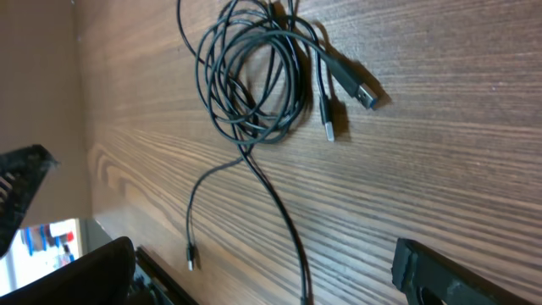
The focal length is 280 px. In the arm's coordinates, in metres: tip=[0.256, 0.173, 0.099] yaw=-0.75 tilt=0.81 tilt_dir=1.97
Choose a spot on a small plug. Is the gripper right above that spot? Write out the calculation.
Small plug: pixel (356, 88)
Where the gripper would land: (390, 191)
Offset right in the picture: about -0.021 m
Offset up in the picture: about 0.065 m
Picture right, in the arm's axes = (cos(yaw), sin(yaw)) = (cos(-0.75), sin(-0.75)) = (0.732, -0.682)
Picture up, in the arm's axes = (-sin(yaw), cos(yaw)) = (0.682, 0.732)
Move = offset right * picture right + offset up * picture up = -0.021 * (0.732, -0.682) + 0.065 * (0.682, 0.732) = (0.029, 0.062) m
Goal = tip + move = (0.256, 0.173) + (0.029, 0.062) = (0.285, 0.235) m
Distance to move = sqrt(0.029^2 + 0.062^2) = 0.068 m
Lined up (within 0.02 m)? 0.068 >= 0.02, so no
